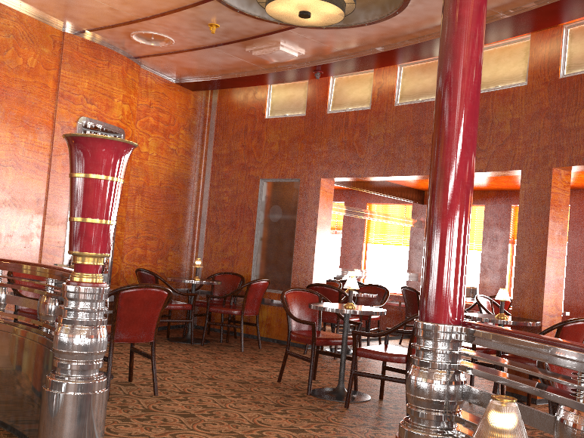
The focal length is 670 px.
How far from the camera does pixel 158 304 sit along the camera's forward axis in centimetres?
484

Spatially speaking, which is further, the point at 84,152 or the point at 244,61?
the point at 244,61

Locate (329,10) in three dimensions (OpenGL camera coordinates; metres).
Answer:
(0.29, 1.64, -5.26)

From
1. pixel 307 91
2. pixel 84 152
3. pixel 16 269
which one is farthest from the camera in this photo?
pixel 307 91

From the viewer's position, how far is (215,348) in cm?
741

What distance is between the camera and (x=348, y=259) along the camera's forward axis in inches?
346

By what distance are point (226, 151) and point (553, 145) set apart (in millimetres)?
4533

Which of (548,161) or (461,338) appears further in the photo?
(548,161)

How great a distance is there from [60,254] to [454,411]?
5003 mm

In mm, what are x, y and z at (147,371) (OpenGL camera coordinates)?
(-1242, -1311, -5779)

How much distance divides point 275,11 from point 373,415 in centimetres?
322

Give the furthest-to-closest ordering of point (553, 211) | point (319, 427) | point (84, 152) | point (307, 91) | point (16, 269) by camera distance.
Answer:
point (307, 91)
point (553, 211)
point (16, 269)
point (319, 427)
point (84, 152)

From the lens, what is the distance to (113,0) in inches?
235

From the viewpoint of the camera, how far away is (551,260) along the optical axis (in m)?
5.79

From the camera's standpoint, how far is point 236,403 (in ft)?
15.8

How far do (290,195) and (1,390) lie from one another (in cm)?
423

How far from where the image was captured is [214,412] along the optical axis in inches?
177

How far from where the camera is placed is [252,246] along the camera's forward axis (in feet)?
28.4

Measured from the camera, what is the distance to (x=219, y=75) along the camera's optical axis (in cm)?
818

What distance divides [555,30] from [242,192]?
4.38 m

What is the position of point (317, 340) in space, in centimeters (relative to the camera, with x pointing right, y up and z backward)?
(21, -98, -540)

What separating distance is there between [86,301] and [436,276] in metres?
1.78

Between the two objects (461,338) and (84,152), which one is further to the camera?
(84,152)
